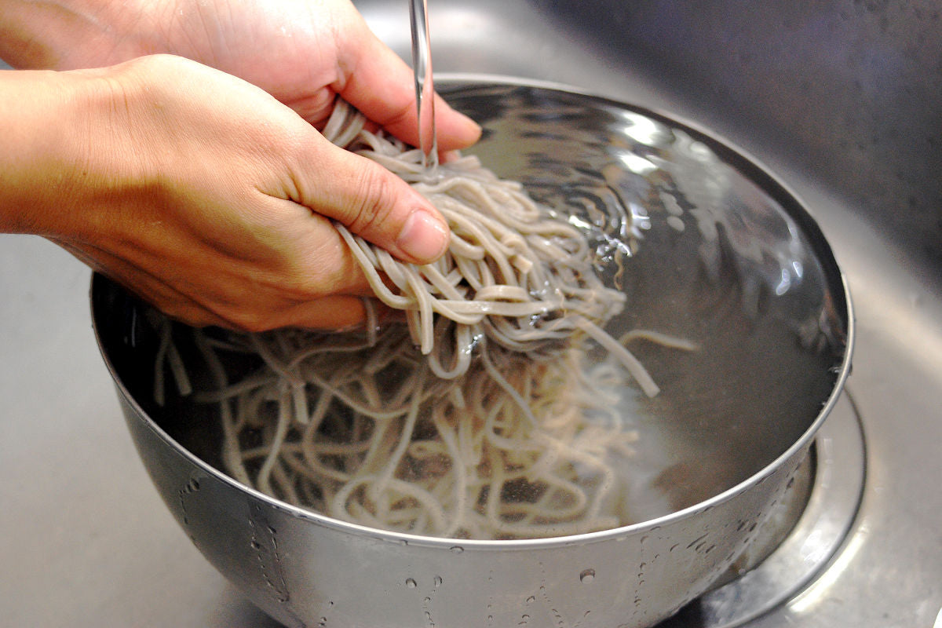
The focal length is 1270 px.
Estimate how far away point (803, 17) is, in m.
0.583
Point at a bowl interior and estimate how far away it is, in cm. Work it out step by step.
Position in the image: (669, 279)
Opposite edges: (98, 279), (844, 296)
Apparent span = √((844 − 98)² + (296 − 279)²) = 746 px
Actual span ≈ 27.9 cm
Depth = focal length × actual span / apparent span = 1270 × 27.9 / 746 = 47.5 cm
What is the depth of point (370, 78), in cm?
50.4
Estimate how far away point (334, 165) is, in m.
0.414
